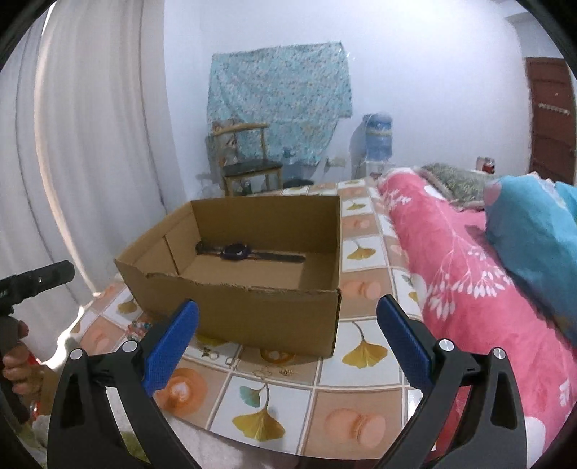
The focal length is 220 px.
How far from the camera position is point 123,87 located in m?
0.996

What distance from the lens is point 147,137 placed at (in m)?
1.380

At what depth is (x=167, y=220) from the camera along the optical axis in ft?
1.222

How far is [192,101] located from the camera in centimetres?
152.5

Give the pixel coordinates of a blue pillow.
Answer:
(533, 231)

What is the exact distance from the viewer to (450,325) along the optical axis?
0.684 feet

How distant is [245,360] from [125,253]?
23.7 cm

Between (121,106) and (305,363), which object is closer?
(305,363)

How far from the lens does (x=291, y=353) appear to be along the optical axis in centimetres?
23.5

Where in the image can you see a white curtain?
(90, 144)

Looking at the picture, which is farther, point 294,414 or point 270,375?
point 270,375

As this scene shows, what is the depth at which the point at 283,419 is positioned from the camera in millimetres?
165

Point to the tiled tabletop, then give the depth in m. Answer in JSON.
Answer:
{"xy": [364, 364], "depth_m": 0.203}

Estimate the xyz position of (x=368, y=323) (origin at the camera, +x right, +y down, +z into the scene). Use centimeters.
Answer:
(10.3, 10.5, 24.8)

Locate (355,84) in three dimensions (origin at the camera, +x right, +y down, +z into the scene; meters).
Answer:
(0.569, -1.264, 1.442)

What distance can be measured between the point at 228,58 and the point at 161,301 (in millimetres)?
2125

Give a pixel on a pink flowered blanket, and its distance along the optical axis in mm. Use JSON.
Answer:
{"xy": [468, 288], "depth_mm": 229}

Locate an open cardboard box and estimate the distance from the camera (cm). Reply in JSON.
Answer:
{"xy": [252, 314], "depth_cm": 21.0}

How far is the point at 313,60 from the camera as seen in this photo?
1394 millimetres

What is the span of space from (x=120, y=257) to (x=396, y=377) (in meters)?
0.393

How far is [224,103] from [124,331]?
2013 mm

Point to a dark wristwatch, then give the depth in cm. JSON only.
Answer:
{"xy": [234, 251], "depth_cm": 41.8}

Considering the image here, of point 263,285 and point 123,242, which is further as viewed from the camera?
point 123,242
